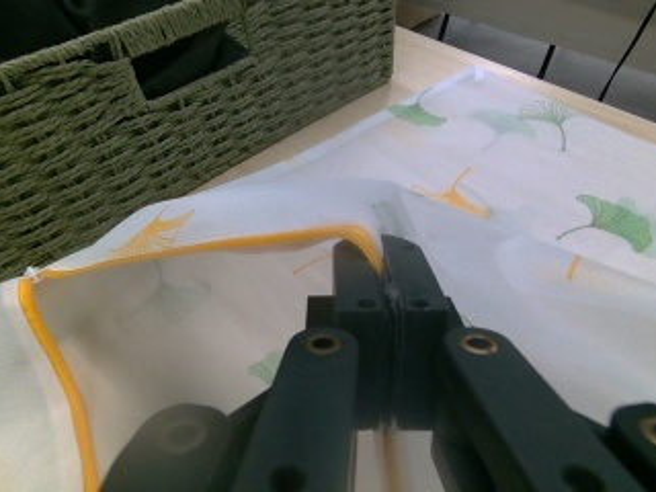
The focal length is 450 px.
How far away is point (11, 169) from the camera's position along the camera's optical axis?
0.24 m

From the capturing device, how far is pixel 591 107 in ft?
1.24

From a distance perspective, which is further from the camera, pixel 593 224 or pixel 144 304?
pixel 593 224

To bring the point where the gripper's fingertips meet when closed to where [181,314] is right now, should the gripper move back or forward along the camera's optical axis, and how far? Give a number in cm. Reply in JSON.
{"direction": "forward", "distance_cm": 12.7}

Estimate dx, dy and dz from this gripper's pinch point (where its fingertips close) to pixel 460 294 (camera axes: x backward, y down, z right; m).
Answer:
(-0.140, 0.021, 0.065)

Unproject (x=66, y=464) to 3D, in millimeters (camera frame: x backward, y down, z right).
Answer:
(-201, 99, -118)

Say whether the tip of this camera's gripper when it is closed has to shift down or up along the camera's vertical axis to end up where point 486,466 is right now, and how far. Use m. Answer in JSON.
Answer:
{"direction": "down", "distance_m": 0.021}

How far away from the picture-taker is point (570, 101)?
0.39m

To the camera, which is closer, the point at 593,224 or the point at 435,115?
the point at 593,224

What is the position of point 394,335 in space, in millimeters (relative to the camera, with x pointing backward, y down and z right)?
(-79, 16, 12)

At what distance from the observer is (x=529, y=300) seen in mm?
249

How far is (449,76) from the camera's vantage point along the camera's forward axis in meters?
0.42

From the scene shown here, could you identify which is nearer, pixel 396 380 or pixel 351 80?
pixel 396 380

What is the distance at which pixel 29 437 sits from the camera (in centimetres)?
20.9

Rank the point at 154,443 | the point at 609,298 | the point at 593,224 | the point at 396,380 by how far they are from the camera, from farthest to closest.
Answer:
the point at 593,224, the point at 609,298, the point at 396,380, the point at 154,443

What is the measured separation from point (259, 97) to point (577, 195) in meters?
0.24

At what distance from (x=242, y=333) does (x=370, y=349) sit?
16.8 cm

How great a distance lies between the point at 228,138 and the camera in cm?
32.6

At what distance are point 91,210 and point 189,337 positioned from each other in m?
0.11

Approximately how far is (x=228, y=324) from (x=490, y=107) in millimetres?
291

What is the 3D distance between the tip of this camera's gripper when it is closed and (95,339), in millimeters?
178

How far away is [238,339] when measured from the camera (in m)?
0.23

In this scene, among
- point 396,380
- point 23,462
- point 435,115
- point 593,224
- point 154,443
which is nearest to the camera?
point 154,443

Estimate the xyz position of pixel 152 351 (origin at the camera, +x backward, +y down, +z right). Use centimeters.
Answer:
(-22.9, 5.4, -9.0)

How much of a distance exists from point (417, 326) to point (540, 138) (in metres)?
0.33

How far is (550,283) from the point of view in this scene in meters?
0.26

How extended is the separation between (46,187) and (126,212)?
52 mm
